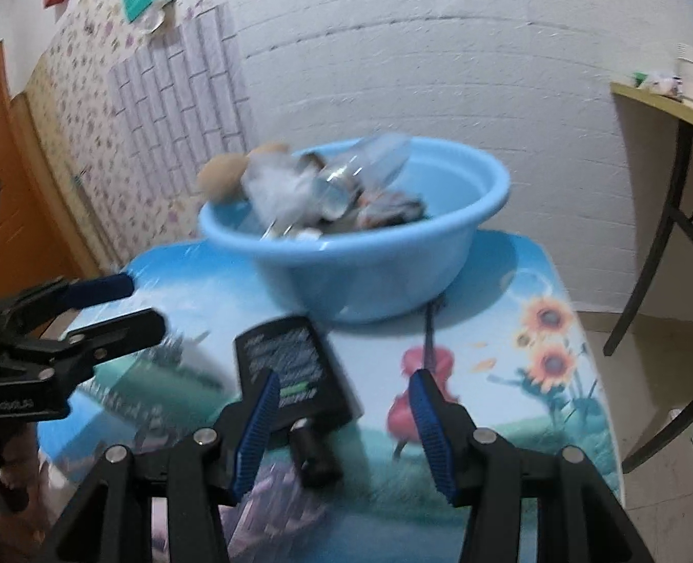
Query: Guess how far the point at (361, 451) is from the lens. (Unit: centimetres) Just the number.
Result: 15.6
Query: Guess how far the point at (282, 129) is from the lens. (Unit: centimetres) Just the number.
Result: 71.7
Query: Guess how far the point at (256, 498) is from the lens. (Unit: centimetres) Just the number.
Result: 13.8
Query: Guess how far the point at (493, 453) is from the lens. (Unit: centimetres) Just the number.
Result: 6.5
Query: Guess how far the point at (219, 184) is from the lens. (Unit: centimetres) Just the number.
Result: 20.9
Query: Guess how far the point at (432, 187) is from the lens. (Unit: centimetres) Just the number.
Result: 28.1
